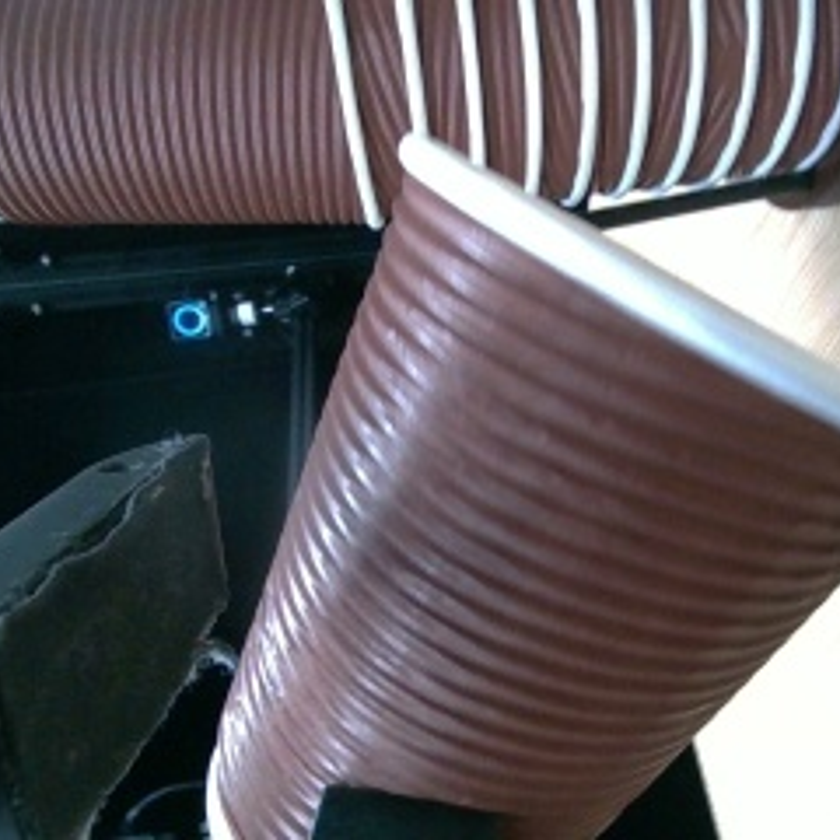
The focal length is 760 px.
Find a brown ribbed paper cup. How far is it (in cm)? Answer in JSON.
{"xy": [607, 481], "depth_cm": 7.8}
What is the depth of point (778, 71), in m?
0.193
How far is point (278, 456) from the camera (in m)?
1.304
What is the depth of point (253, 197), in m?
0.202
